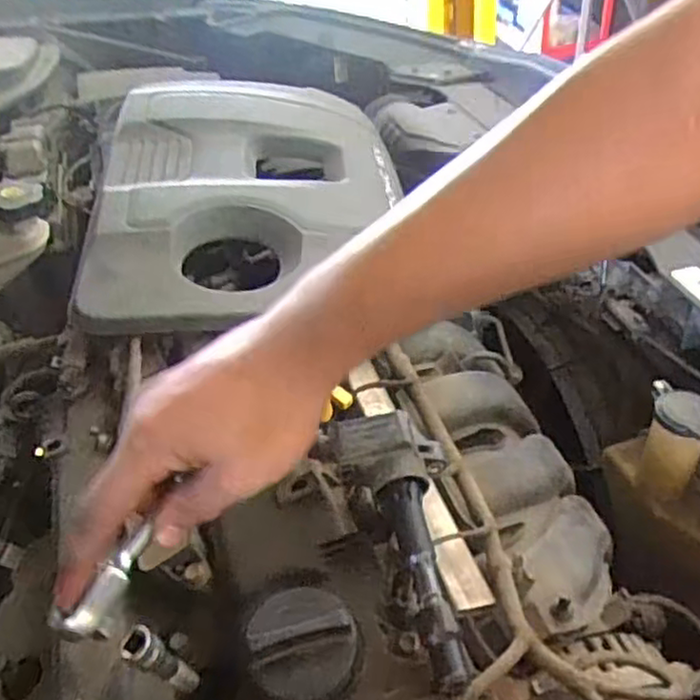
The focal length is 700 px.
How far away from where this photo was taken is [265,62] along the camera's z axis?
3.757ft

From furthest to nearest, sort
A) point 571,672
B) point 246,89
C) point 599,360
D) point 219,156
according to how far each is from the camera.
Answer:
point 246,89 → point 219,156 → point 599,360 → point 571,672

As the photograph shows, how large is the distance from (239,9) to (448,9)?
1.059 meters

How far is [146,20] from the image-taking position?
44.16 inches

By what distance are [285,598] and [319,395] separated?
0.145 m

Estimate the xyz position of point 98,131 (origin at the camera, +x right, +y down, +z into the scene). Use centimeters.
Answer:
(-32.8, -28.6, 91.8)

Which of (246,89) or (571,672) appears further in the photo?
(246,89)

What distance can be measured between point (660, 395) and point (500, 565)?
0.698ft

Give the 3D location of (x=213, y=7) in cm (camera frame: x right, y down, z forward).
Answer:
(-21.7, -54.4, 111.6)

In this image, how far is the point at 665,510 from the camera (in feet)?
1.923

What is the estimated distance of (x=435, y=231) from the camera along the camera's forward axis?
328 mm

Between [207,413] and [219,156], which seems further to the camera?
[219,156]

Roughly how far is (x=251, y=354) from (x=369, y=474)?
16.2 centimetres

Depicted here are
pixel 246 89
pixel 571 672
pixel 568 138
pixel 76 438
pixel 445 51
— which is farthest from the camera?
pixel 445 51

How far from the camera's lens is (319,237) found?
651mm

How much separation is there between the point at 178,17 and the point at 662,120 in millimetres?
1015

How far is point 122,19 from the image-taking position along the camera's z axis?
110.7 centimetres

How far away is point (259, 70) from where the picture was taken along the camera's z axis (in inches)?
45.74

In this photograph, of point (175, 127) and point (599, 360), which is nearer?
point (599, 360)

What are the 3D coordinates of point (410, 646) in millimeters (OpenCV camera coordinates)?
(36, 174, 414)

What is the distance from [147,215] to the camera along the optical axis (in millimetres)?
632

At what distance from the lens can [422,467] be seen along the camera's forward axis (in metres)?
0.440

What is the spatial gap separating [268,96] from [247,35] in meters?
0.360
